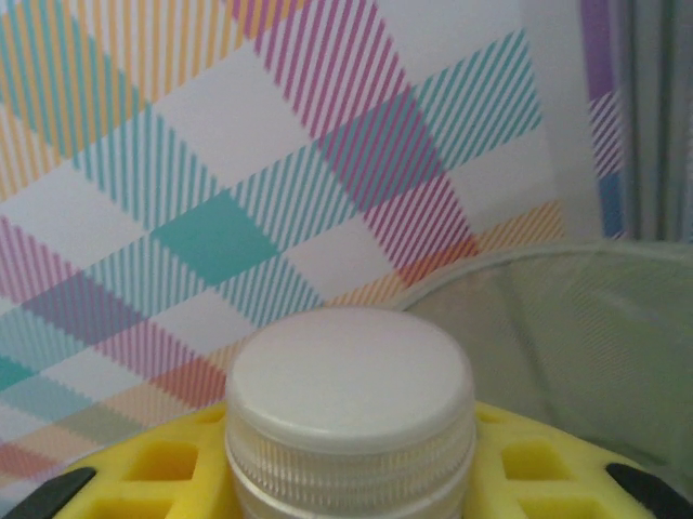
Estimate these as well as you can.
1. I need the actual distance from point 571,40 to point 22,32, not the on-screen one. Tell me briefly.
It's about 380 millimetres.
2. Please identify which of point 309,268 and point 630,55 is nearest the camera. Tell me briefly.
Point 630,55 is in front.
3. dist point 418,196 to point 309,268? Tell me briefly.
Estimated: 134 millimetres.
